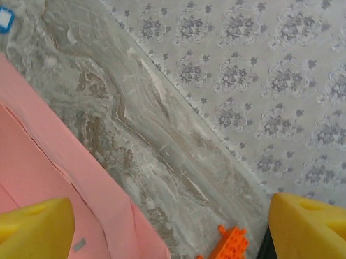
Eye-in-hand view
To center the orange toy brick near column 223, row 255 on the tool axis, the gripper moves 8 centimetres right and 27 centimetres down.
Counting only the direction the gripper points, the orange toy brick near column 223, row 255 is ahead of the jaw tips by 18 centimetres.
